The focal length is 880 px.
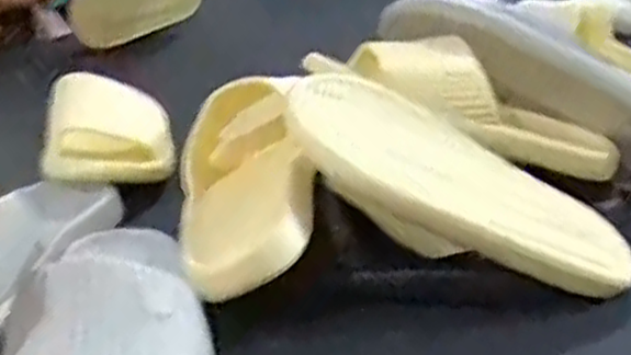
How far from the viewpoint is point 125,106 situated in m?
0.778

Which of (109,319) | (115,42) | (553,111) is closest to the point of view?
(109,319)

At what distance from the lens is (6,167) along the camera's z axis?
114.5 cm

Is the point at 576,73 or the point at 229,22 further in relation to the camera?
the point at 229,22

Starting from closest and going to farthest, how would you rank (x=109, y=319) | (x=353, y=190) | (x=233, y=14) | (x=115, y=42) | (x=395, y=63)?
1. (x=109, y=319)
2. (x=353, y=190)
3. (x=395, y=63)
4. (x=115, y=42)
5. (x=233, y=14)

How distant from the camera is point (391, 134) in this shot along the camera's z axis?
55.1 centimetres

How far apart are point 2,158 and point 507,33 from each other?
717 mm

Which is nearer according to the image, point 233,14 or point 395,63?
point 395,63

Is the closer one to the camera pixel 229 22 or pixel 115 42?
pixel 115 42

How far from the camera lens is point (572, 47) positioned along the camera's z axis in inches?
26.82

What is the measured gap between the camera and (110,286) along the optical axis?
0.457 meters

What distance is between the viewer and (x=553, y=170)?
659 mm

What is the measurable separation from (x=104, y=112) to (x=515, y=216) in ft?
1.283

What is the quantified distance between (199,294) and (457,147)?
0.639 ft

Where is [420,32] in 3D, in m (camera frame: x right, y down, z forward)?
(0.089, -0.123, 0.746)

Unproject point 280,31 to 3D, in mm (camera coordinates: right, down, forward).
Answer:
(-76, -315, 1893)

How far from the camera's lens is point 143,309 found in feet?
1.516

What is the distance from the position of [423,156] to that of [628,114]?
8.79 inches

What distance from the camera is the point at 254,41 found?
1928mm

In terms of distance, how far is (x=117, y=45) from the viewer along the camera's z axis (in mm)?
1195

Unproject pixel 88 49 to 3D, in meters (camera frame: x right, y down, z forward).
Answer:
(-0.298, -0.168, 1.154)

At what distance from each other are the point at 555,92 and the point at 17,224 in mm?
435

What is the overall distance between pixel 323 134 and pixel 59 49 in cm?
67.6
